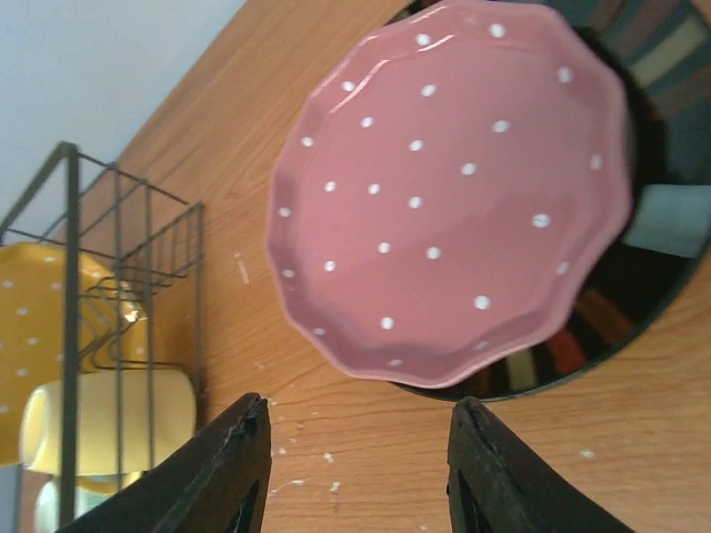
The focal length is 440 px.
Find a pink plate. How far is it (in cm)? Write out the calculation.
Position in the image: (450, 194)
Endpoints: (307, 337), (592, 53)
Span in pixels = √((592 − 307)² + (337 − 53)²) = 402 px
Physical span ≈ 18.5 cm
Depth = focal length × physical span ÷ span in pixels = 440 × 18.5 ÷ 402 = 20.2 cm
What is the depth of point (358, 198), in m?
0.25
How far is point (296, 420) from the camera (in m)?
0.30
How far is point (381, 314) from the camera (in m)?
0.23
